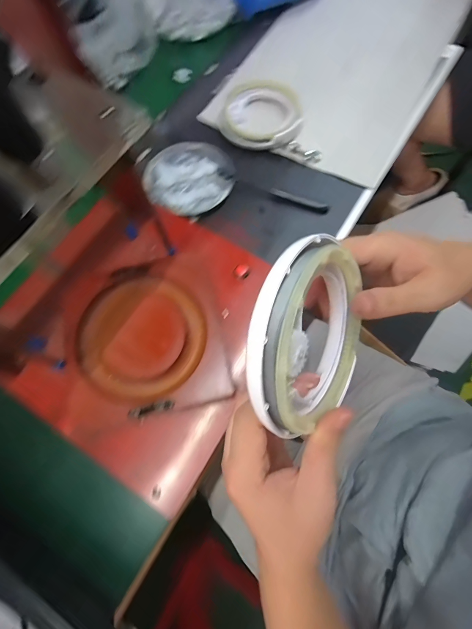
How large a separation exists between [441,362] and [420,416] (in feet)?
1.194

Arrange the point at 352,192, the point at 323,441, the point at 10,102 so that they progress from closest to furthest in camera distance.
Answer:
1. the point at 10,102
2. the point at 323,441
3. the point at 352,192

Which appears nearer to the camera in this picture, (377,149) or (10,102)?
(10,102)

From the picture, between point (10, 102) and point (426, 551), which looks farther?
point (426, 551)

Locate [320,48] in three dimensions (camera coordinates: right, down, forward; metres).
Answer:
(0.196, -0.619, 0.683)

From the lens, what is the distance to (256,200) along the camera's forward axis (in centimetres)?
42.5

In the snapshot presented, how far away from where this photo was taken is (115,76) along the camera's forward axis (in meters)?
0.526

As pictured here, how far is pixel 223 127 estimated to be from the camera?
1.551 feet

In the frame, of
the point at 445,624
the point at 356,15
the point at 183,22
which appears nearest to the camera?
the point at 445,624

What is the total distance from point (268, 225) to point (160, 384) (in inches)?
10.44

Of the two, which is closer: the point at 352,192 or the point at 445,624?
the point at 445,624

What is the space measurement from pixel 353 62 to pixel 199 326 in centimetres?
74.5

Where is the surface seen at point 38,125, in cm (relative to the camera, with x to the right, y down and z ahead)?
(-10.8, -10.3, 16.0)

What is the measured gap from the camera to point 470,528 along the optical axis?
25.8cm

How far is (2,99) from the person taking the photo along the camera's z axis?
0.473ft

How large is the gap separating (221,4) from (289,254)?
67.6 centimetres

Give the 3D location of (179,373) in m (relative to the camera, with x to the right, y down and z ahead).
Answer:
(-0.056, 0.058, 0.291)

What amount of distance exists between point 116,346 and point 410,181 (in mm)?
1101

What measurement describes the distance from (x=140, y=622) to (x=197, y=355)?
689 millimetres

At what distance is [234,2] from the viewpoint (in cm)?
55.2

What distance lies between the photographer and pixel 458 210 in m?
0.821

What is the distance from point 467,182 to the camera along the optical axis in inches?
44.56

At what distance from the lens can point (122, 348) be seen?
0.970 feet
